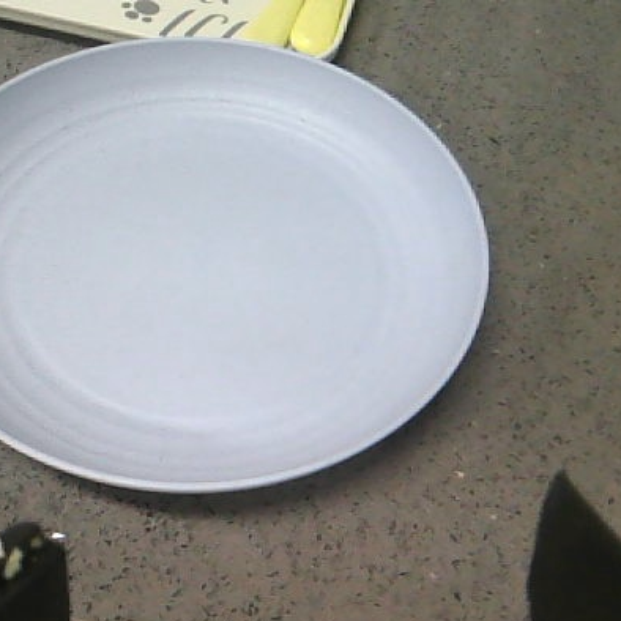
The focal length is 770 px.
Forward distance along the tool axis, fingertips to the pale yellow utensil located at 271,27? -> about 34.7 centimeters
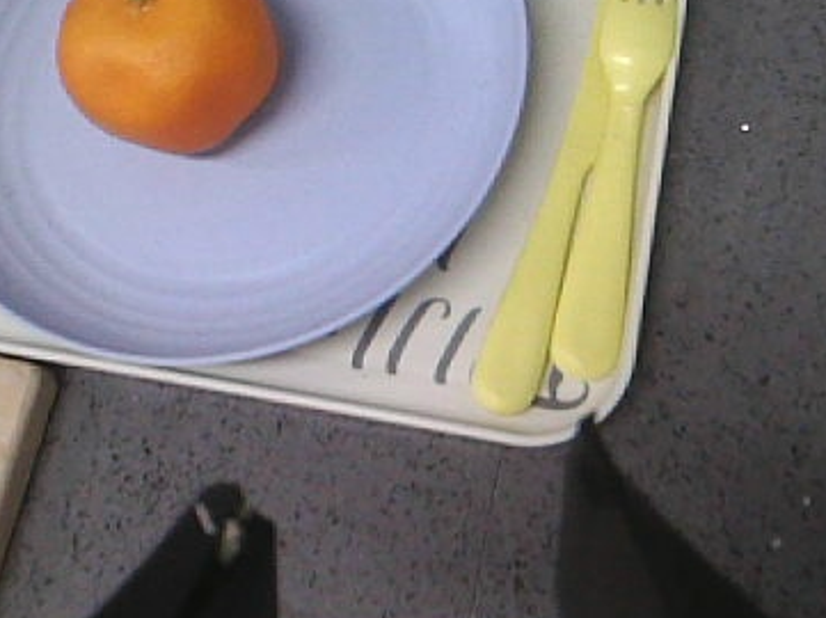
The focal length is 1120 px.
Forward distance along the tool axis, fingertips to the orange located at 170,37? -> about 26.3 centimeters
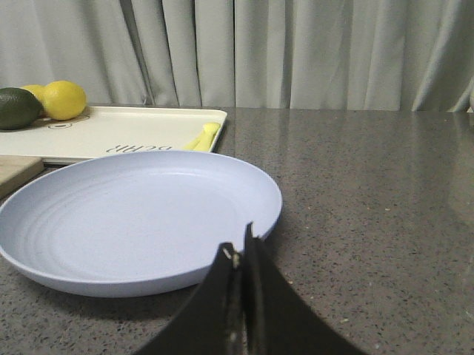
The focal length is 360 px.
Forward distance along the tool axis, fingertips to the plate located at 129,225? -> about 18.2 centimeters
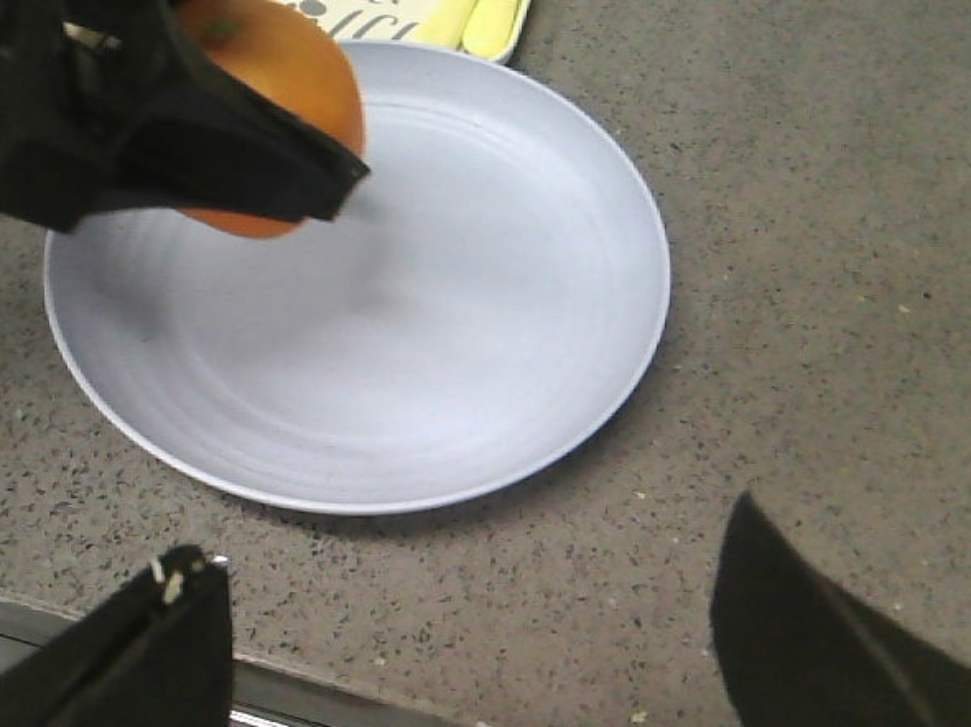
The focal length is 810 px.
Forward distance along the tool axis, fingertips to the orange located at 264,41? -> about 14.9 centimeters
